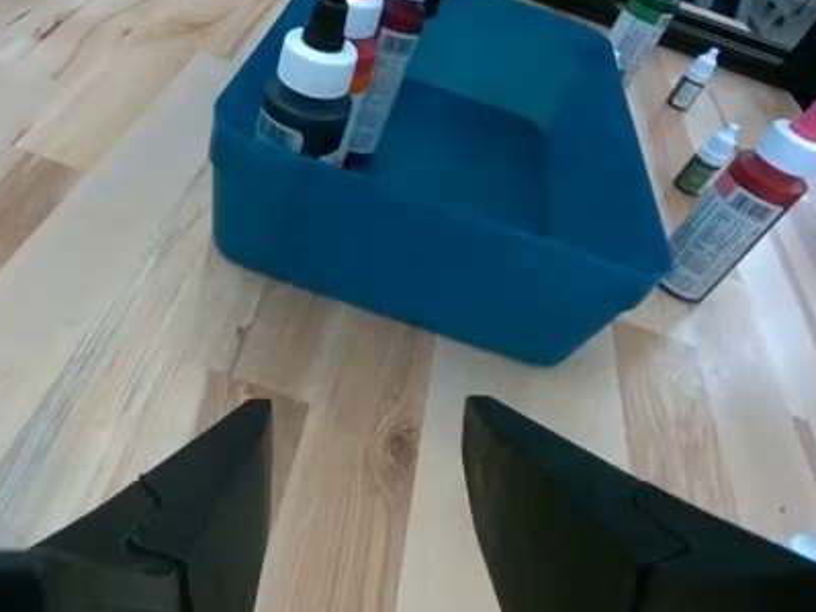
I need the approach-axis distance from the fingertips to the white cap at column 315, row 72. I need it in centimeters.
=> 15.1 cm along the approach axis.
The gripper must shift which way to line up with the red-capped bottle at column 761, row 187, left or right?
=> I'm going with right.
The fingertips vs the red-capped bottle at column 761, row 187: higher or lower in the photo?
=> The fingertips are lower in the photo.
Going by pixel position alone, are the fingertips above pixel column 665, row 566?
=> Yes.
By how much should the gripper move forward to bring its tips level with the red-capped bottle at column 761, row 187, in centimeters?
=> About 21.7 cm.
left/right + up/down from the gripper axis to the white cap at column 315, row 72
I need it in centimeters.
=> It's 1.0 cm to the left and 5.6 cm up.
